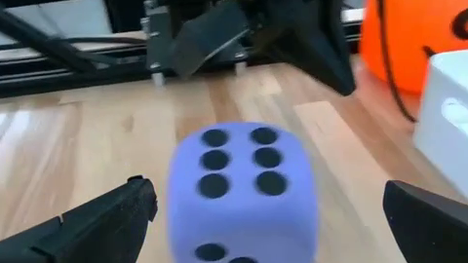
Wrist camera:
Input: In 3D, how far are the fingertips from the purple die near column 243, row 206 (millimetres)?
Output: Roughly 46 mm.
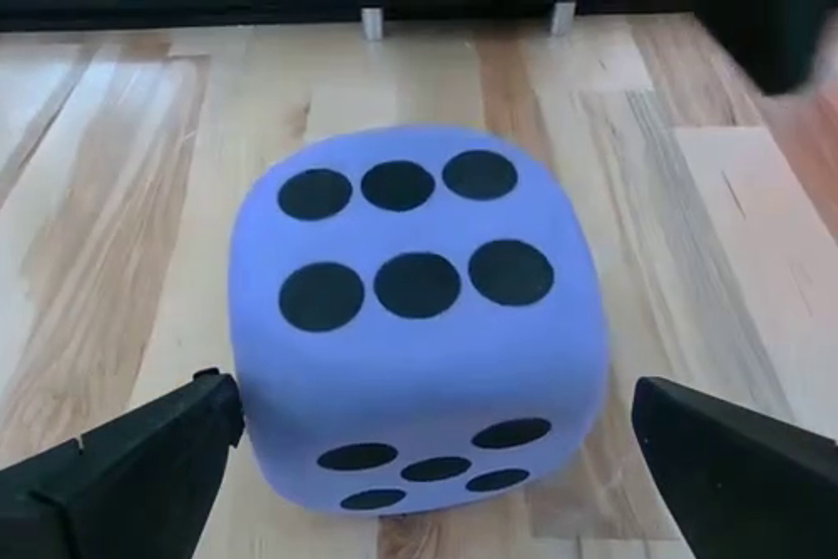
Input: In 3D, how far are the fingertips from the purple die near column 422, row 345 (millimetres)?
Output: Roughly 17 mm.
